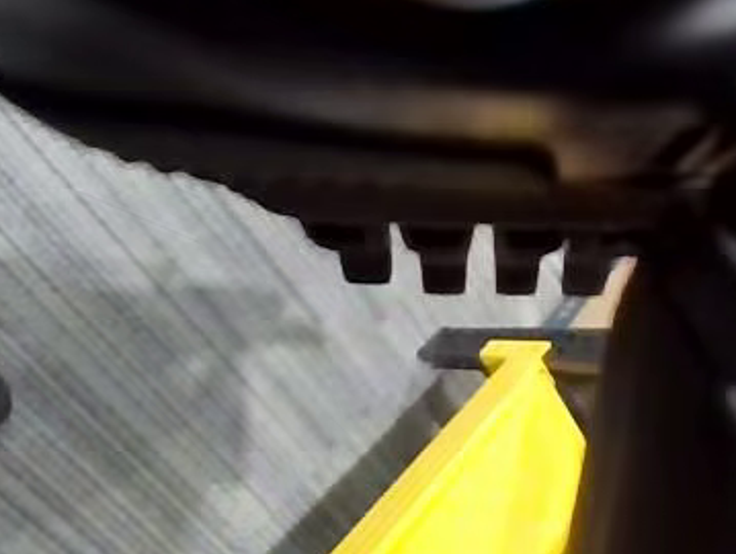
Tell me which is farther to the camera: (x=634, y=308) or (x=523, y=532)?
(x=523, y=532)

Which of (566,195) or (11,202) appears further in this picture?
(11,202)

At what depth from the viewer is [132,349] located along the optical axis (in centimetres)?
63.6

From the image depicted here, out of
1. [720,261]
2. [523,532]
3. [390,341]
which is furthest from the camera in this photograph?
[390,341]

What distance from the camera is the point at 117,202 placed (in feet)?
2.083

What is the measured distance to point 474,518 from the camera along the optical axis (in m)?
0.554

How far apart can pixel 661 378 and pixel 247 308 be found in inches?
25.78

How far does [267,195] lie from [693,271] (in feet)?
0.156

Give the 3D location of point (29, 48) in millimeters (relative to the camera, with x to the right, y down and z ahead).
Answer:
(-25, -17, 55)

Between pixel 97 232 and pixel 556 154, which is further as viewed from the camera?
pixel 97 232

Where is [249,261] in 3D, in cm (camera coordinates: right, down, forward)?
(-12.2, -1.4, 69.0)

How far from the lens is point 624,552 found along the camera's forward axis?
54 mm

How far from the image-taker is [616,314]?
0.061 m

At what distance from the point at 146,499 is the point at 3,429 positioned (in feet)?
0.447

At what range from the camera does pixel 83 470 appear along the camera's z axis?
0.616 metres

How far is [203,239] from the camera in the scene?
669 mm

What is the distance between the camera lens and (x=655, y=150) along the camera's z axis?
52mm

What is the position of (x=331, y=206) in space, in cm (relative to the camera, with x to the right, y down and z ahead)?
(-0.4, -0.8, 7.7)

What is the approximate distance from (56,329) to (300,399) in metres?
0.240

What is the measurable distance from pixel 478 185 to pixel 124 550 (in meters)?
0.671

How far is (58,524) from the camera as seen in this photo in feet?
1.986

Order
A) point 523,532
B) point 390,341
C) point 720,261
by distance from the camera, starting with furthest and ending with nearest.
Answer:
point 390,341, point 523,532, point 720,261

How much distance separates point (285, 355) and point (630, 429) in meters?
0.668
